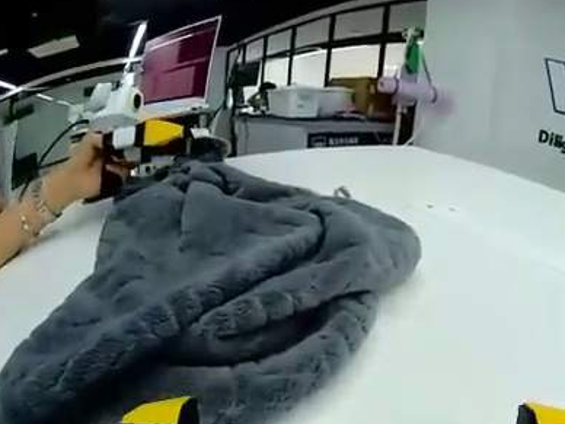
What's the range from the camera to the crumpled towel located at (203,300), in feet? 0.5 ft
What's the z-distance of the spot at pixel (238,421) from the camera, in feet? 0.4 ft
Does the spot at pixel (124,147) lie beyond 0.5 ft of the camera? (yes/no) yes
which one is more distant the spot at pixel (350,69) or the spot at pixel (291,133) the spot at pixel (350,69)
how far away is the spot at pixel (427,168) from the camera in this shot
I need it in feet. 2.4 ft
